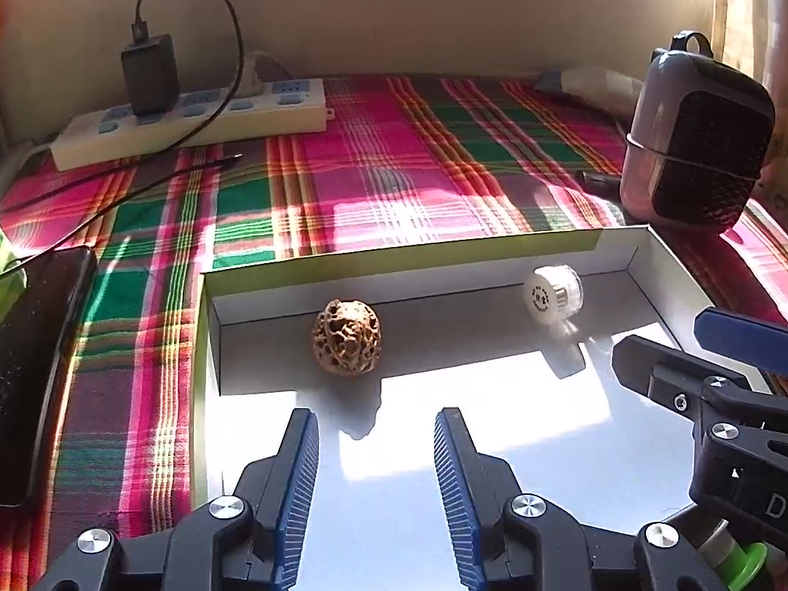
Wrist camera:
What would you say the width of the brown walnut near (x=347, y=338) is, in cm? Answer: Around 2.8 cm, I'd say.
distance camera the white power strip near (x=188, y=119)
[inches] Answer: About 12.9 in.
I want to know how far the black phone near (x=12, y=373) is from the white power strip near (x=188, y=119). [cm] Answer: 24.7 cm
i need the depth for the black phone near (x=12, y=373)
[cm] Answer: Looks like 16.8 cm.
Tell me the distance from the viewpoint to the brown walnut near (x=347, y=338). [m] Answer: It's roughly 0.177 m from the lens.
